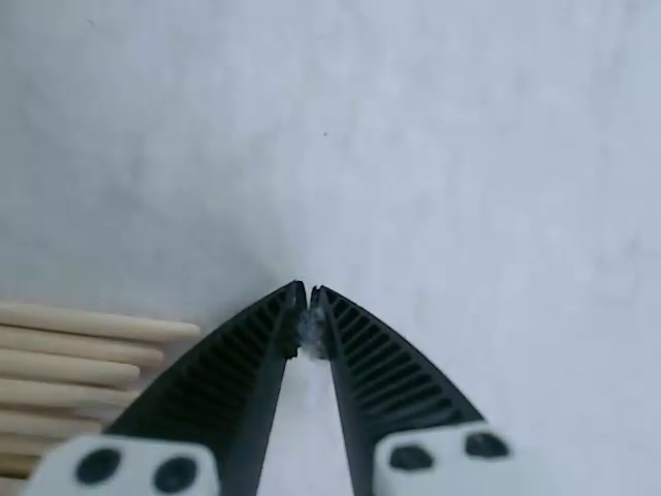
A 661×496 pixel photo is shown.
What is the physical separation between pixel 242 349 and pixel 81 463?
0.04 m

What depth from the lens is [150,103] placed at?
0.15m

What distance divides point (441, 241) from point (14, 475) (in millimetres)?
153

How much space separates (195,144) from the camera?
0.15 meters

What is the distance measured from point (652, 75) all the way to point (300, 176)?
150mm

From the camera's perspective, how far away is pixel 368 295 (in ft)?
0.55

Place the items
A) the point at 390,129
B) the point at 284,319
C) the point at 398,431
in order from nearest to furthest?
1. the point at 398,431
2. the point at 284,319
3. the point at 390,129

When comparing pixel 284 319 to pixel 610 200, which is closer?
pixel 284 319

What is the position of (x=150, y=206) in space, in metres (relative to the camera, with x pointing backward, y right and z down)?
(-0.148, -0.055, -0.011)

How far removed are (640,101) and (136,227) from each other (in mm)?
196

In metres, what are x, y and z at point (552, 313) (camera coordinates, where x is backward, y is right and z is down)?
(-0.182, 0.088, 0.028)

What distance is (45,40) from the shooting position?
14.2 centimetres

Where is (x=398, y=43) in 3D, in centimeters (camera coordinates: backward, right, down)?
(-16.2, 2.5, -6.8)

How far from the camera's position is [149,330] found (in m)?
0.14

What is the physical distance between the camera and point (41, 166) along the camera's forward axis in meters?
0.14

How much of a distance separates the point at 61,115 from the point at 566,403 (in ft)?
0.68

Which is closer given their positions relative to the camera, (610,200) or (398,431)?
(398,431)

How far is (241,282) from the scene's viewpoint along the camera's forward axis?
0.16 metres

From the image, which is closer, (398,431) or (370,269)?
(398,431)

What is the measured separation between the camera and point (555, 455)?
0.617 ft

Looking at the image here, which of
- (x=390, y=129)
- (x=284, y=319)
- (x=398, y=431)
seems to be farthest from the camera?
(x=390, y=129)

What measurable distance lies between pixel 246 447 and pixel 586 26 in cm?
19.0

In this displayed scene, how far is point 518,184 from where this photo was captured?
0.570ft
